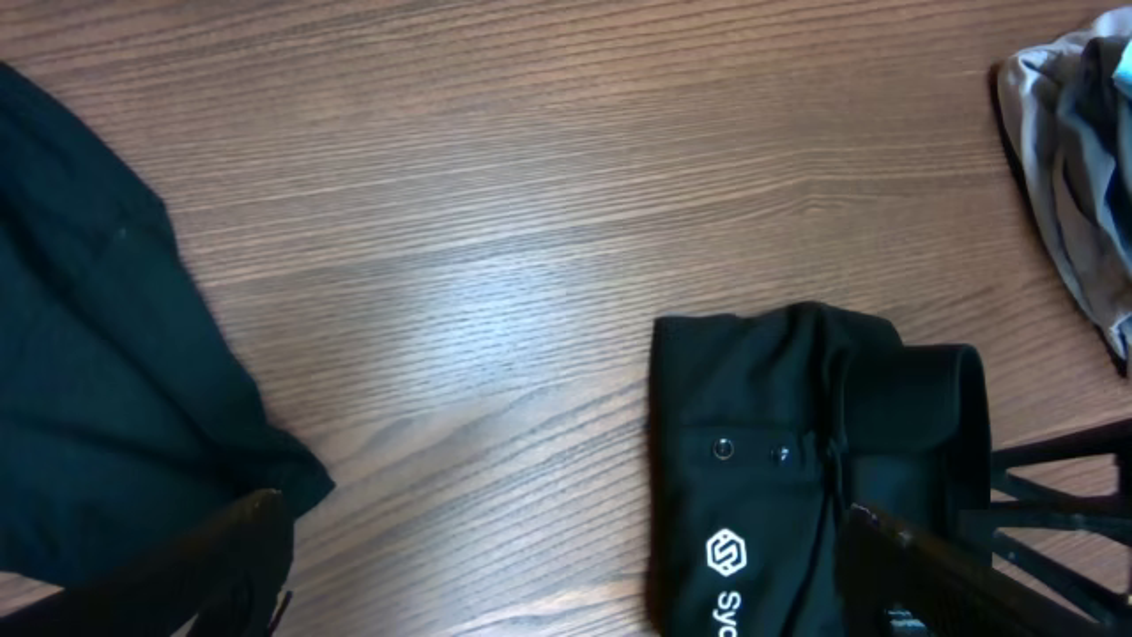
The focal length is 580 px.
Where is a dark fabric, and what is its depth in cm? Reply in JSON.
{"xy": [803, 381], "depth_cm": 35.3}
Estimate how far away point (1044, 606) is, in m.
0.061
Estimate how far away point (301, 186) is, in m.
0.322
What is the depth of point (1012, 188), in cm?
46.4
